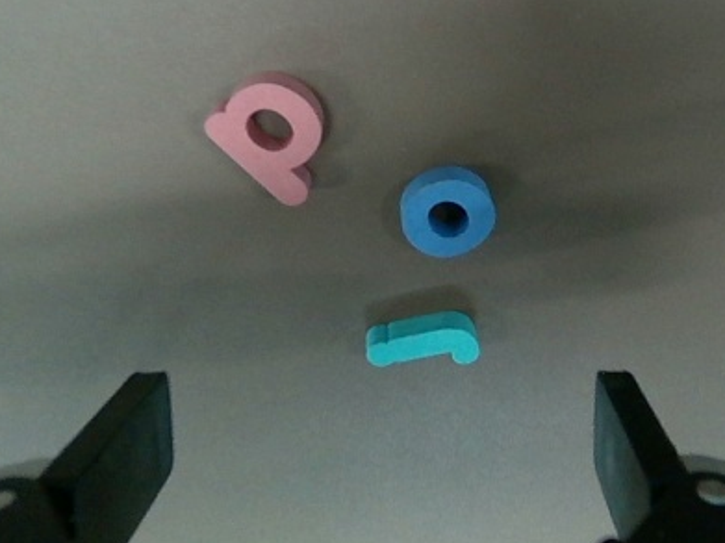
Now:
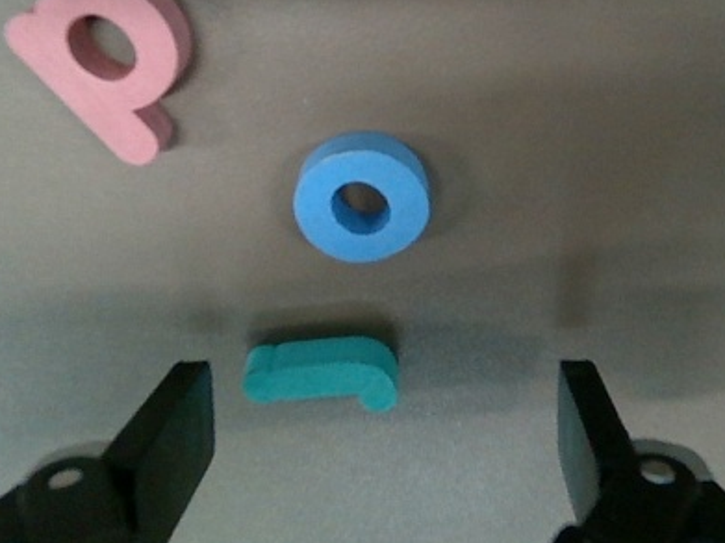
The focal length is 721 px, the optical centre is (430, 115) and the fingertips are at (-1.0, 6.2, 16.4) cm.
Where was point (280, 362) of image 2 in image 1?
[392, 335]
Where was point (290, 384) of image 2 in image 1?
[401, 350]
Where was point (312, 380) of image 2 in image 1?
[417, 346]
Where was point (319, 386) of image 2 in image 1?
[422, 349]
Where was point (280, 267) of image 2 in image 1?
[393, 264]
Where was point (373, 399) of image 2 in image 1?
[463, 354]
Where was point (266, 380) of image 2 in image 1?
[383, 349]
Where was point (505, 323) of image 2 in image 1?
[552, 290]
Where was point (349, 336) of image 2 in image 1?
[440, 311]
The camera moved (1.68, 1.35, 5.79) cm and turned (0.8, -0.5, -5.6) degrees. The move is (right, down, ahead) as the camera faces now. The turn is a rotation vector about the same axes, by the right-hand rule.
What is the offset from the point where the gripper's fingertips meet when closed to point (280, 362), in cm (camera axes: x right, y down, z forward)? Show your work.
Match in image 1: (392, 335)
Lens distortion: small
Corrected for the turn = (392, 335) rotated by (-0.8, 0.5, 5.6) degrees = (376, 341)
Shift in x = 376 - 280 = 96 px
Pixels from centre = 376 - 430 = -54 px
Depth = (focal length × move right - pixels from centre × move ahead) / shift = (721 × 1.68 - (-54) × 5.79) / 96 = (1211.28 - (-312.66)) / 96 = 1523.94 / 96 = 15.9 cm
Right of the camera = (x - centre x) × depth / focal length = (280 - 430) × 15.9 / 721 = -3.3 cm
Down from the camera = (y - centre y) × depth / focal length = (362 - 115) × 15.9 / 721 = 5.4 cm
From the fingertips = (right, down, depth) - fingertips = (-3.3, 5.4, 15.9) - (-1.0, 6.2, 16.4) = (-2.3, -0.8, -0.5) cm
Between the fingers? maybe
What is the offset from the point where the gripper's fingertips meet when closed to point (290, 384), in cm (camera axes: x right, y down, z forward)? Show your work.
Match in image 1: (401, 350)
Lens distortion: small
Corrected for the turn = (401, 350) rotated by (-0.8, 0.5, 5.6) degrees = (384, 357)
Shift in x = 384 - 290 = 94 px
Pixels from centre = 384 - 430 = -46 px
Depth = (focal length × move right - pixels from centre × move ahead) / shift = (721 × 1.68 - (-46) × 5.79) / 94 = (1211.28 - (-266.34)) / 94 = 1477.62 / 94 = 15.7 cm
Right of the camera = (x - centre x) × depth / focal length = (290 - 430) × 15.7 / 721 = -3.0 cm
Down from the camera = (y - centre y) × depth / focal length = (384 - 115) × 15.7 / 721 = 5.9 cm
From the fingertips = (right, down, depth) - fingertips = (-3.0, 5.9, 15.7) - (-1.0, 6.2, 16.4) = (-2.0, -0.3, -0.7) cm
Between the fingers? maybe
